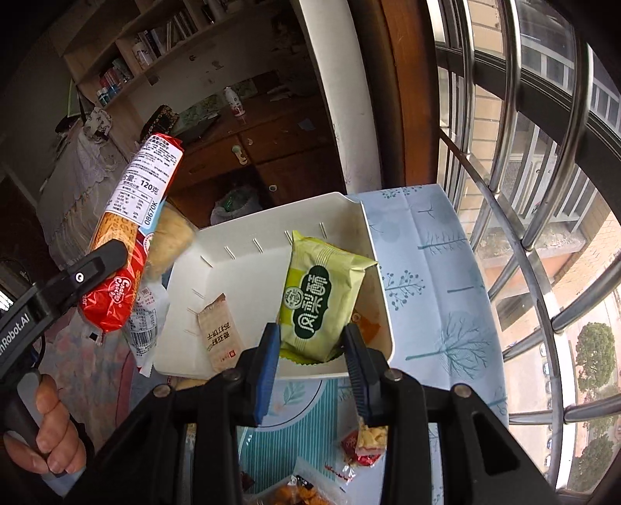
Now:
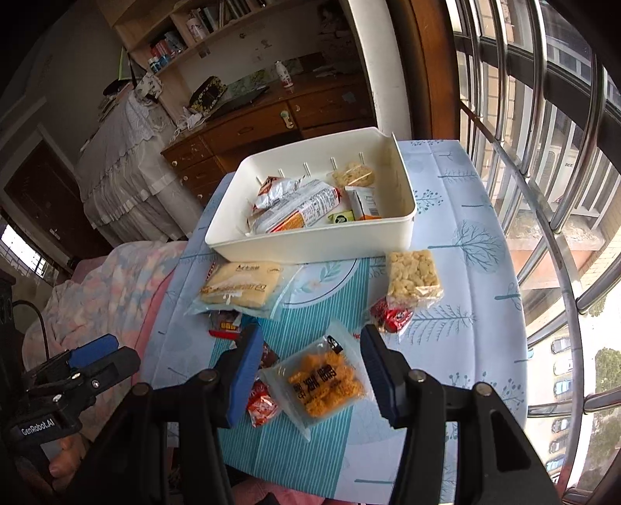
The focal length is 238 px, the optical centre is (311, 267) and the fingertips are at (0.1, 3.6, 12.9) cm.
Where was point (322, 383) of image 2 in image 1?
out of view
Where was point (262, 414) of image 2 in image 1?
out of view
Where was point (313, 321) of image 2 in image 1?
[282, 447]
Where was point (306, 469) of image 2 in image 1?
out of view
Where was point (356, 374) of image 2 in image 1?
[331, 502]
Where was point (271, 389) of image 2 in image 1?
out of view
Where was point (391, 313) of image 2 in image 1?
[362, 457]
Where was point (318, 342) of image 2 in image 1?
[288, 480]
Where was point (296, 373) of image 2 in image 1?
[274, 503]
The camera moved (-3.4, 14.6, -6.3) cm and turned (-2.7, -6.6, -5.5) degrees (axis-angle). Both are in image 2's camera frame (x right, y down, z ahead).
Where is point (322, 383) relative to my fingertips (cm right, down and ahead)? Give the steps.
In image 1: out of view, so can't triangulate
Depth by eye: about 24.1 cm
Right of the camera: about 1.2 cm
Down from the camera: about 12.8 cm
From the fingertips = (right, down, depth) - fingertips = (1.2, 12.8, 24.1) - (0.1, 3.6, 12.9) = (1.1, 9.2, 11.2) cm
Between the fingers? no
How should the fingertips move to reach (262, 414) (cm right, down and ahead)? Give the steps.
In image 1: out of view, so can't triangulate
Depth by eye: about 25.1 cm
Right of the camera: about -6.1 cm
Down from the camera: about 18.2 cm
From the fingertips = (right, down, depth) - fingertips = (-6.1, 18.2, 25.1) - (0.1, 3.6, 12.9) = (-6.2, 14.6, 12.2) cm
Between the fingers? no
